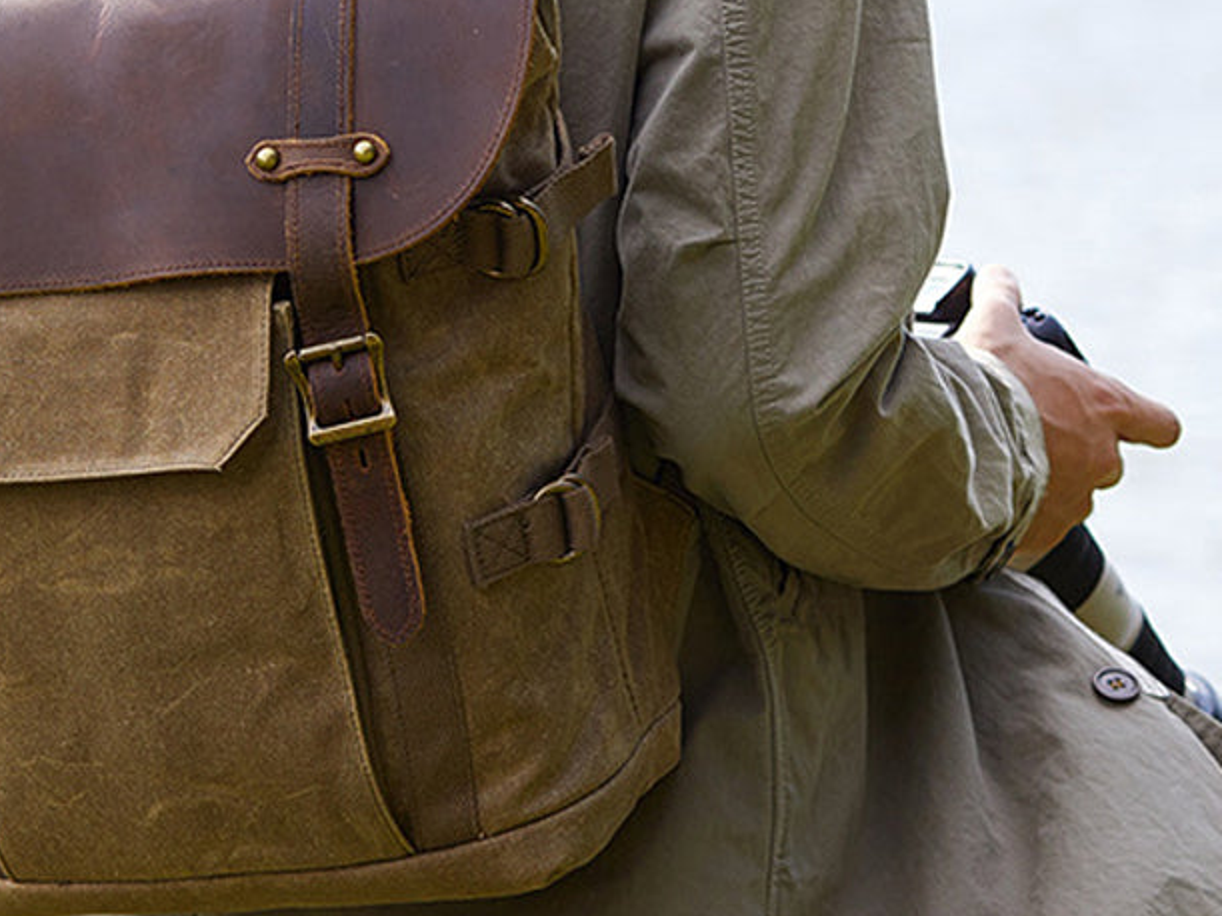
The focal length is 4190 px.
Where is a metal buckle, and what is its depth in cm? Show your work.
Pixel: (339, 359)
Opposite edges: (333, 343), (353, 437)
Apparent size = sqrt((353 - 333)^2 + (437 - 343)^2) = 96 px
Physical size ≈ 3.5 cm
Depth = focal length * physical size / apparent size = 4190 * 3.5 / 96 = 152.8 cm
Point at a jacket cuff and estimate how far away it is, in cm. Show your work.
Pixel: (1025, 461)
Opposite edges: (1009, 367), (1009, 563)
Apparent size = 563 - 367 = 196 px
Physical size ≈ 8.2 cm
Depth = focal length * physical size / apparent size = 4190 * 8.2 / 196 = 175.3 cm
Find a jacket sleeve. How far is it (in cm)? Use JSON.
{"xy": [805, 189], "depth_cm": 162.0}
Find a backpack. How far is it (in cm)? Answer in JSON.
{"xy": [219, 305], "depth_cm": 154.9}
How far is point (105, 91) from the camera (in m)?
1.565
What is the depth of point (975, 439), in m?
1.704
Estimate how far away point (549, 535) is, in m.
1.592
